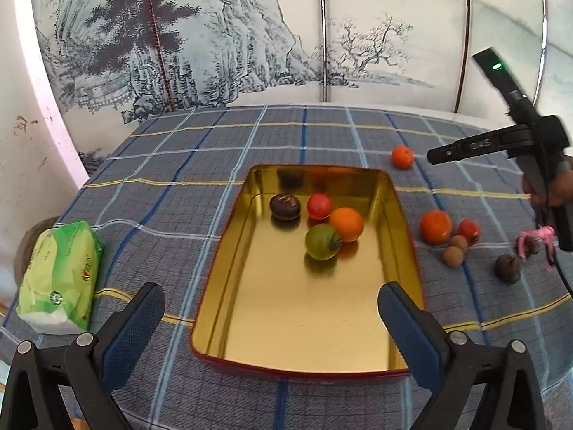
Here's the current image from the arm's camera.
farther item, the blue plaid tablecloth near (175, 227) vs the lone orange near (403, 156) - the lone orange
farther item, the green fruit near (322, 242) vs the dark brown round fruit near (285, 207) - the dark brown round fruit
farther item, the small red fruit near (319, 206) vs the gold tray near (405, 261) - the small red fruit
distance camera to the green tissue pack near (61, 273) - 198 mm
